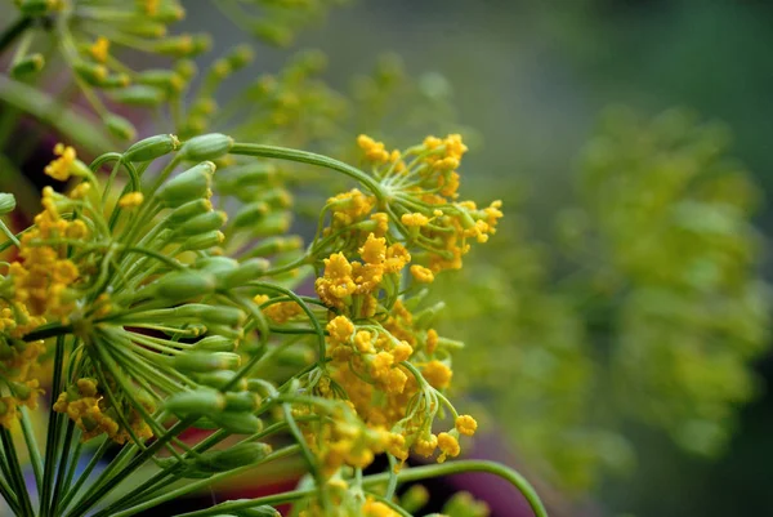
How far apart, point to point, are the yellow flower cluster located at <428, 201> and the green stem located at <311, 161> (cm)? Roughly is fine. Number only. -> 1
I need to know: is the green stem located at <311, 161> over 4 cm from the camera? (yes/no) -> yes
From the camera, how far is the yellow flower cluster located at <428, 201> (cm)? Roughly is fine. Number only. -> 10
depth from camera for the green seed pod located at <232, 457>
Answer in cm. Roughly is fine. Number only. -> 9
depth of the spot at pixel <92, 280>
Answer in cm. Roughly is fine. Number only. -> 9
What distance separates the spot at pixel <434, 261> from the camera (cm)? Roughly is fine. Number only. -> 10
